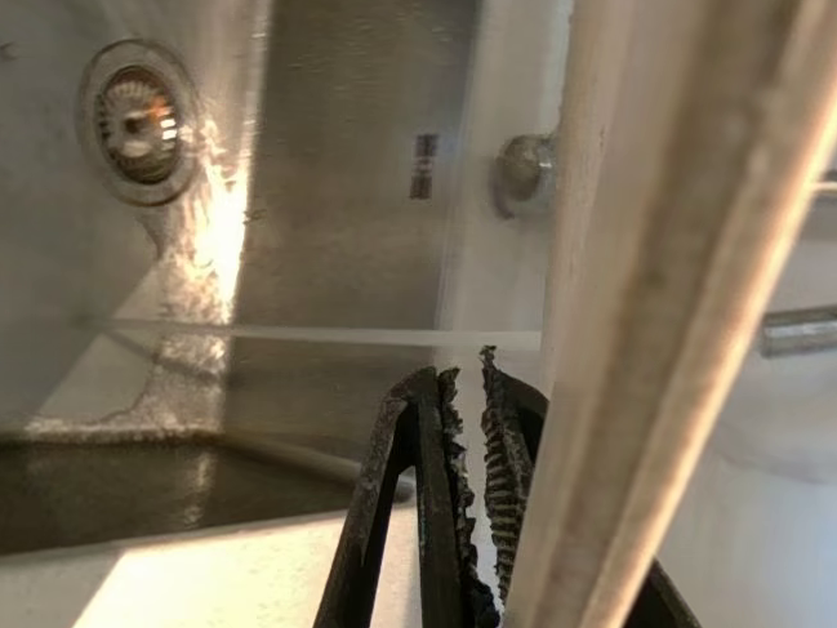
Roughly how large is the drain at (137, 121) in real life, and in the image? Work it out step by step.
True size ≈ 11.4 cm
Edges: (137, 40), (137, 204)
Size in the image = 204 − 40 = 164 px
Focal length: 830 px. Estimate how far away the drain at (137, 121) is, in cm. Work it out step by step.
Distance from the camera = focal length × true size / size in the image = 830 × 11.4 / 164 = 57.7 cm
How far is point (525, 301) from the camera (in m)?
0.67
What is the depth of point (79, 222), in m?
0.56
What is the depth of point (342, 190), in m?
0.64
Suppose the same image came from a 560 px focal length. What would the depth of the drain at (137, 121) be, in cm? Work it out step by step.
Distance from the camera = focal length × true size / size in the image = 560 × 11.4 / 164 = 38.9 cm
